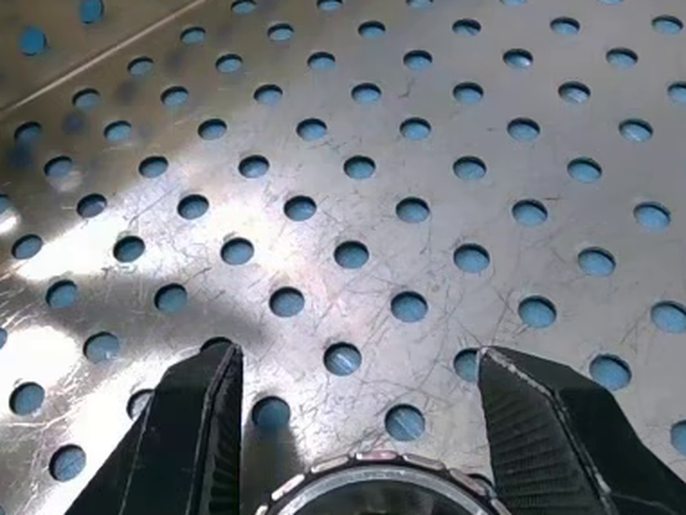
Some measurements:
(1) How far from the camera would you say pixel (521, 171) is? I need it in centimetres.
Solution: It's 14.1 centimetres away.
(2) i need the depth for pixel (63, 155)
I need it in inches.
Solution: 5.8 inches or so.
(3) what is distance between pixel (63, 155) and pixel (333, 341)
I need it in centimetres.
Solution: The distance is about 7.3 centimetres.
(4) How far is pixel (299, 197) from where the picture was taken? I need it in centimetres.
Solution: 13.9 centimetres from the camera.
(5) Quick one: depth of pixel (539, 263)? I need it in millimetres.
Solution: Pixel (539, 263) sits about 128 millimetres away.
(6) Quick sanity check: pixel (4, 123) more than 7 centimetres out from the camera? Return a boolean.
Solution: true
